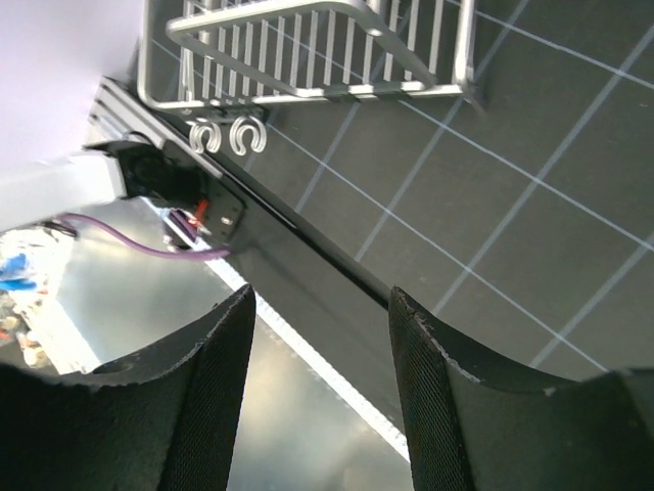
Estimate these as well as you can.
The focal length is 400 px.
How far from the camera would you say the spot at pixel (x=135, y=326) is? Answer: roughly 70.1 cm
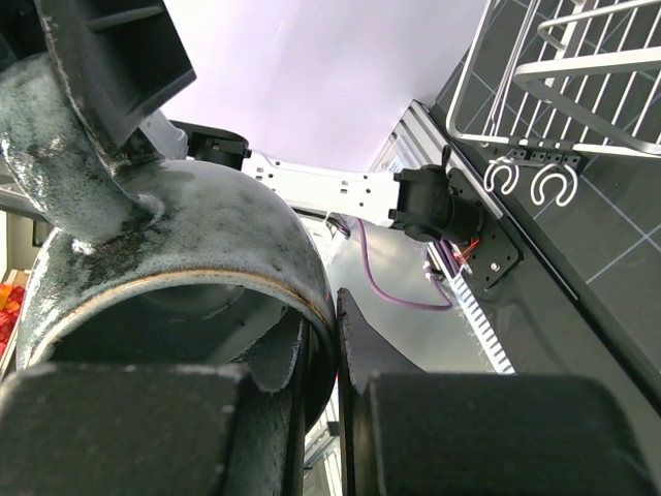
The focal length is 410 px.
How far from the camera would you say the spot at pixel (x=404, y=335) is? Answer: roughly 66.9 cm
